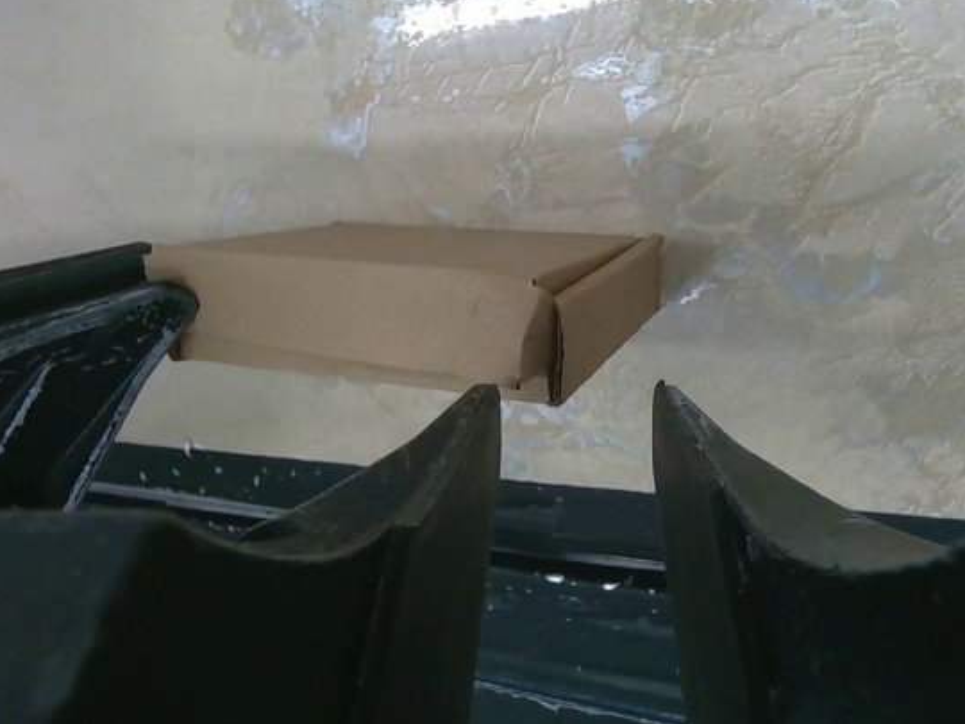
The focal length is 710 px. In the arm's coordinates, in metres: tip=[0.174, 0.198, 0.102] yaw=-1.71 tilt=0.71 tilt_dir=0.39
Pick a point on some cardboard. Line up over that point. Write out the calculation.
Cardboard: pixel (445, 308)
Going straight down, the gripper lands at: (690, 297)
Gap right in the image ~ -0.034 m
Gap up in the image ~ 0.015 m
Image right, in the arm's axes = (cos(yaw), sin(yaw)) = (cos(-1.71), sin(-1.71)) = (-0.139, -0.990)
Image up, in the arm's axes = (-sin(yaw), cos(yaw)) = (0.990, -0.139)
Move = gap right * image right + gap up * image up = -0.034 * (-0.139, -0.990) + 0.015 * (0.990, -0.139) = (0.020, 0.032) m
Target = tip + move = (0.174, 0.198) + (0.020, 0.032) = (0.194, 0.230) m
Length of the move = sqrt(0.020**2 + 0.032**2) = 0.038 m
Lined up before moving (within 0.02 m)? 0.038 >= 0.02, so no
